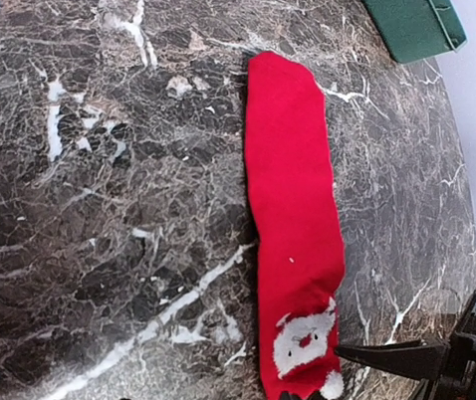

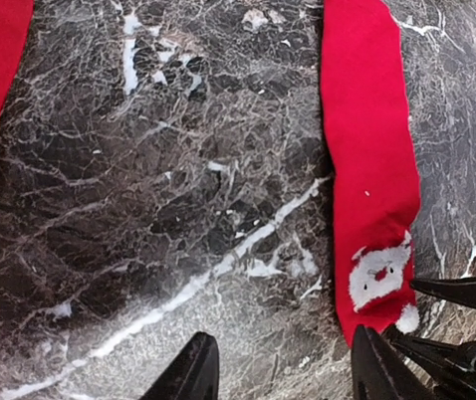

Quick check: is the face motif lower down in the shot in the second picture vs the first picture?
no
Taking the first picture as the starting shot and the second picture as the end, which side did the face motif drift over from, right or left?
left
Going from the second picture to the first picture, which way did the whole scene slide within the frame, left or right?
left
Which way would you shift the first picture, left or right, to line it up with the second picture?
right
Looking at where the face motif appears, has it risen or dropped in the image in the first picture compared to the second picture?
dropped
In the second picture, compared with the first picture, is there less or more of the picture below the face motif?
more
